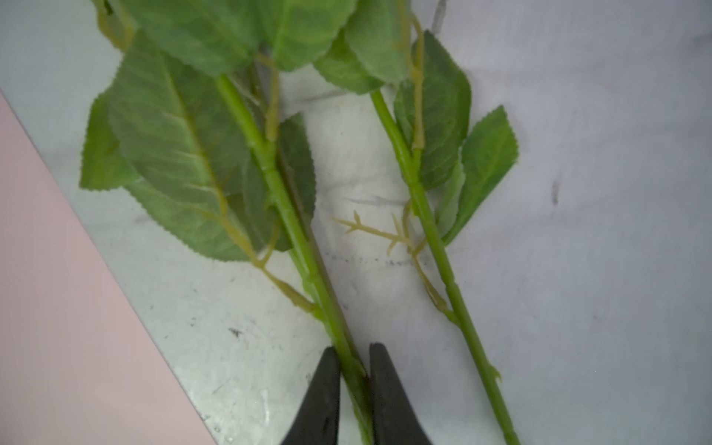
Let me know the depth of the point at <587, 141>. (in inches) Approximately 3.9 inches.
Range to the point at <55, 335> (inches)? Approximately 3.9 inches.
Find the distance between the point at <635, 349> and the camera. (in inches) Approximately 3.8 inches.
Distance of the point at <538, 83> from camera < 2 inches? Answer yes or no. No.
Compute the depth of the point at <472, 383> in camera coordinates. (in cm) Approximately 9.8 centimeters.
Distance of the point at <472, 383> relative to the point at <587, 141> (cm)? Approximately 10.1 centimeters.
